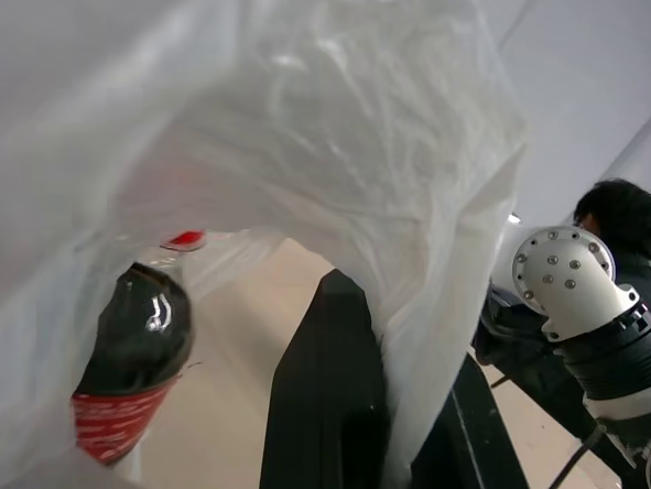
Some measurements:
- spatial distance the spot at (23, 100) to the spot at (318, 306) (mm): 82
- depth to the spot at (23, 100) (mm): 95
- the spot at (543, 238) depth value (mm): 282
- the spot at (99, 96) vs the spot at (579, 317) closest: spot at (99, 96)
